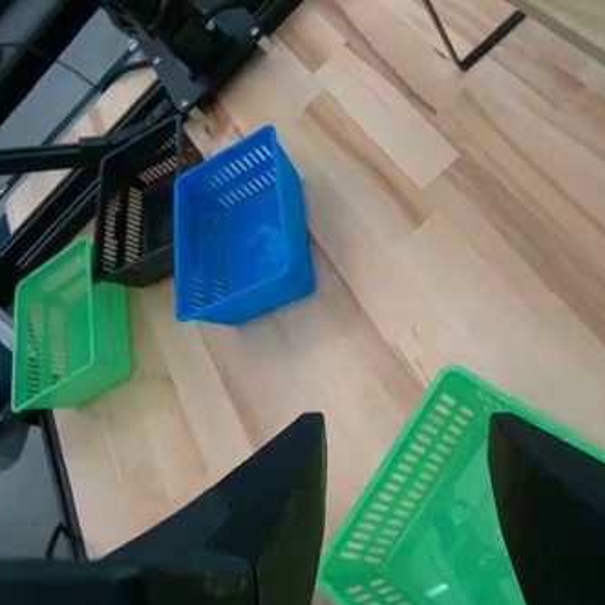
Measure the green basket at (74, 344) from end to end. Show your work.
True size ~ 16.7 cm
Opposite edges: (64, 250), (73, 407)
Size in the image = sqrt((73 - 64)**2 + (407 - 250)**2) = 157 px
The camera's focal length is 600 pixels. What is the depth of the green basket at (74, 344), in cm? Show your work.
Distance = focal length * true size / size in the image = 600 * 16.7 / 157 = 63.8 cm
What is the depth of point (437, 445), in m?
0.37
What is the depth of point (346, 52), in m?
0.58
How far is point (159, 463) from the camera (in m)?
0.52
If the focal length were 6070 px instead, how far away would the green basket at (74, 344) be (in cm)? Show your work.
Distance = focal length * true size / size in the image = 6070 * 16.7 / 157 = 645.7 cm
